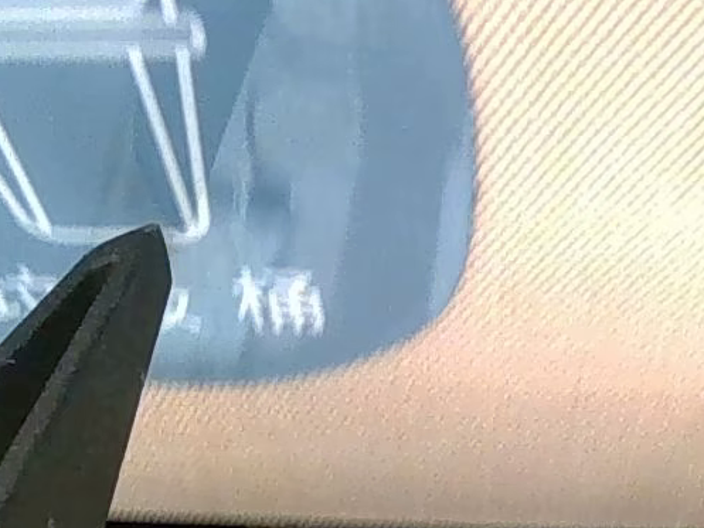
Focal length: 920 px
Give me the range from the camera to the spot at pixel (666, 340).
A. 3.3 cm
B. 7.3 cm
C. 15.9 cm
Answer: C. 15.9 cm
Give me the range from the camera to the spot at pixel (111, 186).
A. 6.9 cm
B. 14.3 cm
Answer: B. 14.3 cm
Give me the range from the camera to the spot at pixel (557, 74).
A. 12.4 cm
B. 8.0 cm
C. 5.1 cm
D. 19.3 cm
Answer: A. 12.4 cm
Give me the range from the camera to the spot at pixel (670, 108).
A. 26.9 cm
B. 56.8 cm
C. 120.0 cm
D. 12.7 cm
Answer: D. 12.7 cm
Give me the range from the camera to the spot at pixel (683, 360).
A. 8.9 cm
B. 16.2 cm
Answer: B. 16.2 cm
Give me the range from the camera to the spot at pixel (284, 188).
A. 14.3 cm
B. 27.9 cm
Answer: A. 14.3 cm
